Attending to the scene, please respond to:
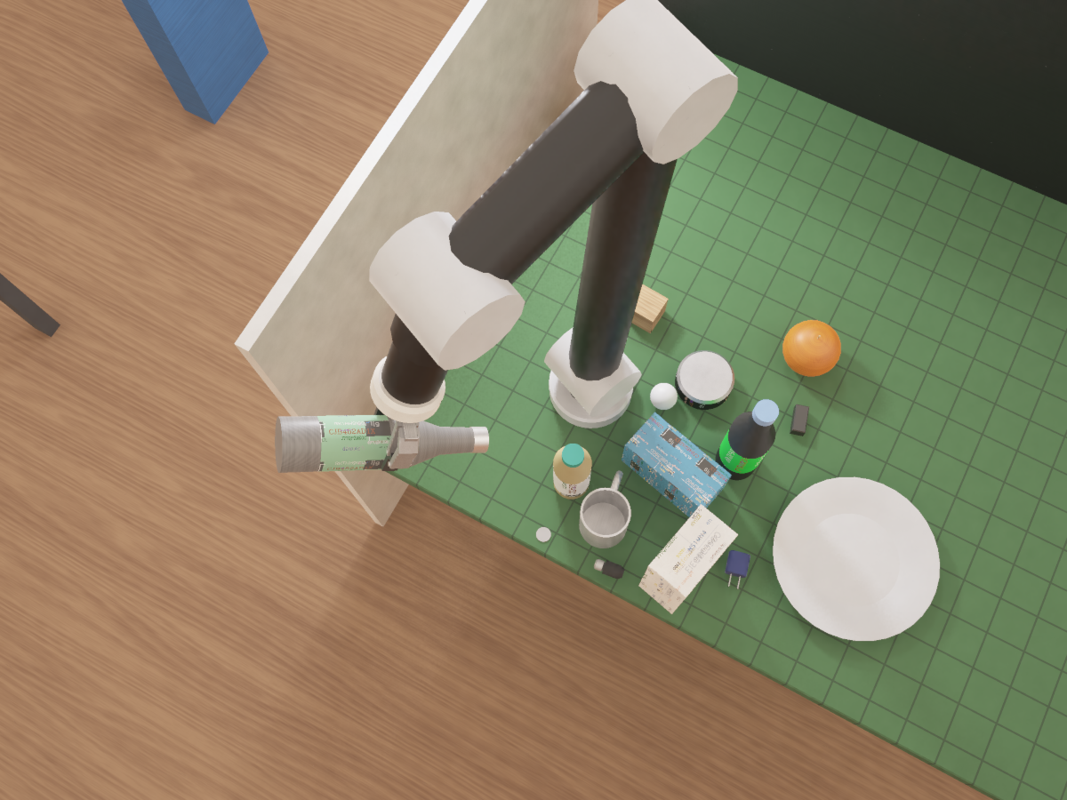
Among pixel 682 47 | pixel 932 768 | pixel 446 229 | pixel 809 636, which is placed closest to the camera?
pixel 682 47

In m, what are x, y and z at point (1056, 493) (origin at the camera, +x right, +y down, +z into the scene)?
(0.753, 0.135, 1.467)

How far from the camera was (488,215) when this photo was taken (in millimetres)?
857

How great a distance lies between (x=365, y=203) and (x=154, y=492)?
1.135 m

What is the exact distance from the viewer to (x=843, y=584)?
142.7cm

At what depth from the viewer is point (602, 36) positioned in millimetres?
836

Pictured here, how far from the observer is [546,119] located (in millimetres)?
1832

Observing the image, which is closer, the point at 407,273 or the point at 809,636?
the point at 407,273

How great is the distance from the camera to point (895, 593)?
1419 mm

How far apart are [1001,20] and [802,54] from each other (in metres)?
0.321

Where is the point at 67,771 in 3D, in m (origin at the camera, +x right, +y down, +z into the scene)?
(-0.904, 0.720, 1.975)

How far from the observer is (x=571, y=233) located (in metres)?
1.619

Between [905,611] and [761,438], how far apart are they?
0.331 meters

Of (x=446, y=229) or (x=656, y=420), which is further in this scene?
(x=656, y=420)

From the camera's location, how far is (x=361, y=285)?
4.614 feet

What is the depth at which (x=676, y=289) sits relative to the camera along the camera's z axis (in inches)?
62.36

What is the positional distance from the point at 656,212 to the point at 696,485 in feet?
1.645
